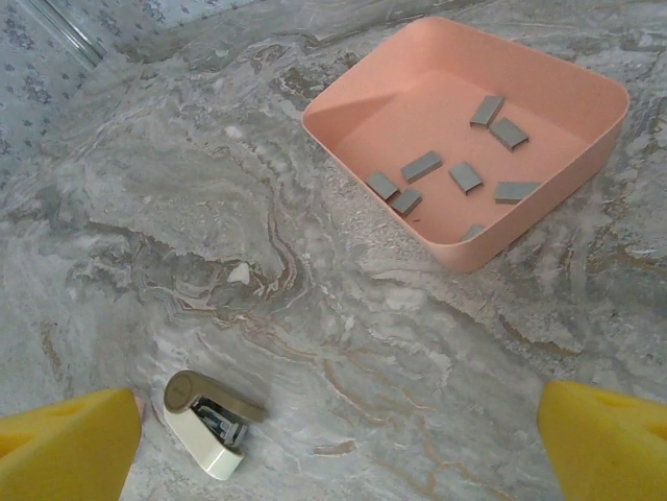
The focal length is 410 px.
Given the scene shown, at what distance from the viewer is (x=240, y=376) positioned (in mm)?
267

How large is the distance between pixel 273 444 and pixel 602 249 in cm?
21.0

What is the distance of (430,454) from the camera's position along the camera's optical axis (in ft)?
0.650

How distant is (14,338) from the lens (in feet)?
1.298

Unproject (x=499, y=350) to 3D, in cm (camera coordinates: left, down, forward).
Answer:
(-8.5, 5.1, 20.9)

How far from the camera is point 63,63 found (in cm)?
72.6

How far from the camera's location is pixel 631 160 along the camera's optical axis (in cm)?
23.1

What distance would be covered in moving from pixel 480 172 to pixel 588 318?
0.112m

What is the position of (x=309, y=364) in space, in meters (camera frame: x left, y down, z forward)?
(0.016, 0.070, 0.250)

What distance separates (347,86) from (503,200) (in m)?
0.152

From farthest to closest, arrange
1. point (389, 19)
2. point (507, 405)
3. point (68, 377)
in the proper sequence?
point (389, 19) > point (68, 377) > point (507, 405)

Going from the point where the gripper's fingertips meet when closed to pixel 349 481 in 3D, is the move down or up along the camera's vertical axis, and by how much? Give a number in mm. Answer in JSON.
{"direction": "down", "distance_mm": 83}

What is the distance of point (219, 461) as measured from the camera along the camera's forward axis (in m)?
0.218

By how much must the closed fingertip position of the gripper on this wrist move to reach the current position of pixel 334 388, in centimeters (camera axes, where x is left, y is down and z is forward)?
(0.2, 4.4, 14.2)

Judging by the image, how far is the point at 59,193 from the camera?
1.701ft

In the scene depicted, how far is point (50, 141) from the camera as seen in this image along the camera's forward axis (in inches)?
24.73

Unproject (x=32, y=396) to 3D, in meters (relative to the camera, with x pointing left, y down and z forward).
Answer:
(0.256, 0.123, 0.341)

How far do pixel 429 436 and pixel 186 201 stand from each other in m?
0.304

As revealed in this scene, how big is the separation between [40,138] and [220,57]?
1.357 ft

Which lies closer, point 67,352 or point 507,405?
point 507,405

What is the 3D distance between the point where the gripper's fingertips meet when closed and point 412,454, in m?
0.132

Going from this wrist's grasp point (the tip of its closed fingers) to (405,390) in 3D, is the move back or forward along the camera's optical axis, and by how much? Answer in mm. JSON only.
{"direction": "forward", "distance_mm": 125}

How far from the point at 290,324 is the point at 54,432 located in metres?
0.202

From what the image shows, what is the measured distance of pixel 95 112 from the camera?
611mm

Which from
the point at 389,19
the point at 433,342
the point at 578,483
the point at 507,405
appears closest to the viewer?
the point at 578,483

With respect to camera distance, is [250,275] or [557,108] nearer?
[557,108]

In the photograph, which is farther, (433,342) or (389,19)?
(389,19)
